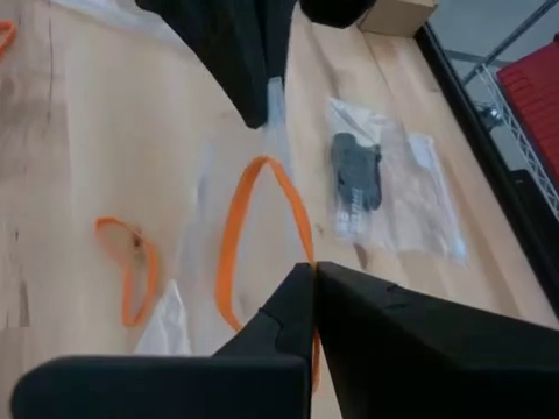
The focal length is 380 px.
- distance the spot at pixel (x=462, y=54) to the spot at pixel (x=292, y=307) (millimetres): 2364
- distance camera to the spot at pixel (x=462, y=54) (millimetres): 2041
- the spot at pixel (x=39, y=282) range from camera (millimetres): 233
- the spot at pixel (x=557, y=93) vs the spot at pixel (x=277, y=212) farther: spot at pixel (x=557, y=93)
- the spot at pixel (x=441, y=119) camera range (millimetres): 486
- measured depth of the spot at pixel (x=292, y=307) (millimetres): 76
